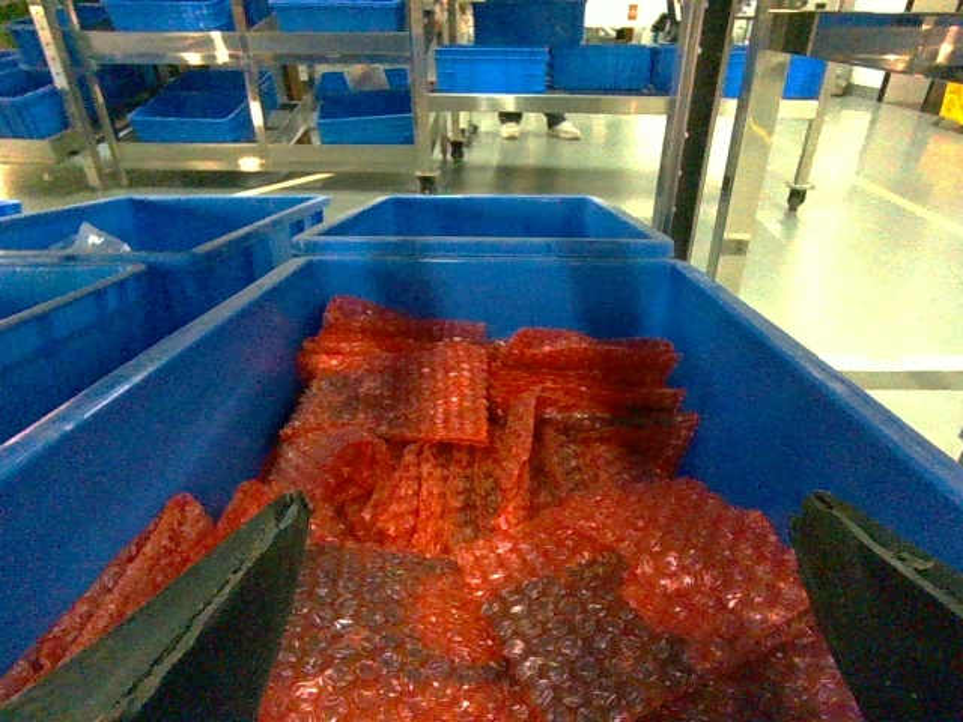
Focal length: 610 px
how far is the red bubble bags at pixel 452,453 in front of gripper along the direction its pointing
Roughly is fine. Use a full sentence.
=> The gripper's remaining advance to be level with the red bubble bags at pixel 452,453 is 0.23 m.
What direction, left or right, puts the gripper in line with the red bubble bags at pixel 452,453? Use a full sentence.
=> With respect to the fingers, the red bubble bags at pixel 452,453 is located on the left.
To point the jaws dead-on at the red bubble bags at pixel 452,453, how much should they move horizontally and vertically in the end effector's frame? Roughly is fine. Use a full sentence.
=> It's 0.04 m to the left and 0.17 m down in the gripper's frame.
